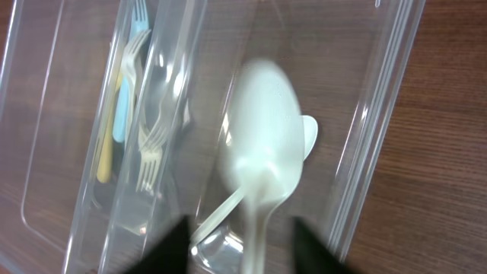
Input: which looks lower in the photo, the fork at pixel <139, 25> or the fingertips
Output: the fingertips
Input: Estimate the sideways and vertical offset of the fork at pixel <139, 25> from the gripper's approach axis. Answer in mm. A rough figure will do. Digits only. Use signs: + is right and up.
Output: -118, 70
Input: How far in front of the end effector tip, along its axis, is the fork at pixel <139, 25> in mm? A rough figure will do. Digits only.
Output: 235
